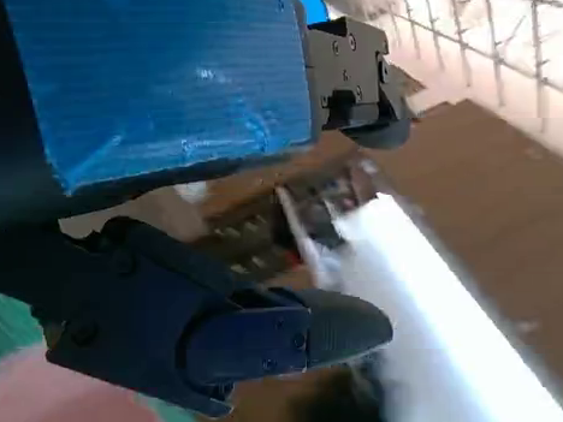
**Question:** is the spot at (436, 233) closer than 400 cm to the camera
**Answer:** Yes

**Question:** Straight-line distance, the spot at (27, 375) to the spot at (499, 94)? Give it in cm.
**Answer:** 422.8 cm

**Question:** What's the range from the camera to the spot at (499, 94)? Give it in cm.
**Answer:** 384.9 cm

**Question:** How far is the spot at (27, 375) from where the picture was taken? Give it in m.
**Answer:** 0.258 m

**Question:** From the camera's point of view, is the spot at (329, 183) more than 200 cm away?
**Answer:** Yes

